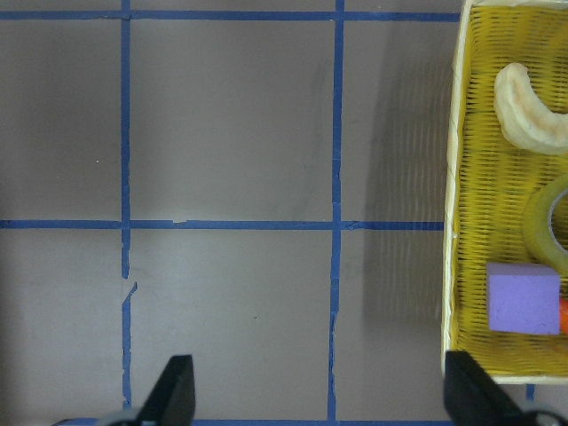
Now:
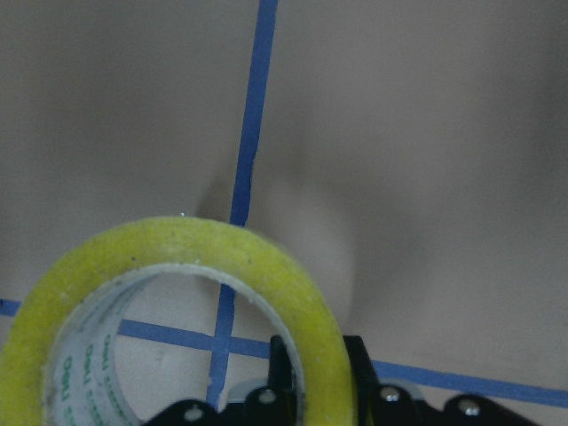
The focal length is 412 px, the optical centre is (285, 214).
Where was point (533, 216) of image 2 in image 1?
[263, 138]
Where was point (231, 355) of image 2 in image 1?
[132, 229]
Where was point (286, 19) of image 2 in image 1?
[134, 62]
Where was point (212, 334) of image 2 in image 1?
[119, 219]
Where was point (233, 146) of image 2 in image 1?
[118, 124]
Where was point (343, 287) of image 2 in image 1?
[181, 185]
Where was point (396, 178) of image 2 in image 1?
[197, 129]
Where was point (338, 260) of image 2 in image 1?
[177, 172]
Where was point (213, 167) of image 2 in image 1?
[110, 135]
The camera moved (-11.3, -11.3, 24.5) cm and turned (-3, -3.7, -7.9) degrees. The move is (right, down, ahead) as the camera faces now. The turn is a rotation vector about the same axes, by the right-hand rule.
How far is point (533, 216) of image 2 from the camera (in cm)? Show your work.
In image 1: (263, 138)
Lens distortion: small
With the camera's turn undone = (263, 138) rotated by (3, 3.7, 7.9) degrees = (302, 115)
Disparity in x = 302 - 533 = -231 px
Pixels from centre = 302 - 285 = 17 px
Depth = (focal length · move right - pixels from centre · move ahead) / disparity = (412 · (-11.3) - 17 · 24.5) / (-231) = (-4655.6 - 416.5) / (-231) = -5072.1 / (-231) = 22.0 cm
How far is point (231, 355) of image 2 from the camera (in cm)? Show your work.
In image 1: (132, 229)
Lens distortion: small
With the camera's turn undone = (132, 229) rotated by (3, 3.7, 7.9) degrees = (162, 188)
Disparity in y = 188 - 355 = -167 px
Pixels from centre = 188 - 214 = -26 px
Depth = (focal length · move down - pixels from centre · move ahead) / disparity = (412 · (-11.3) - (-26) · 24.5) / (-167) = (-4655.6 - (-637)) / (-167) = -4018.6 / (-167) = 24.1 cm
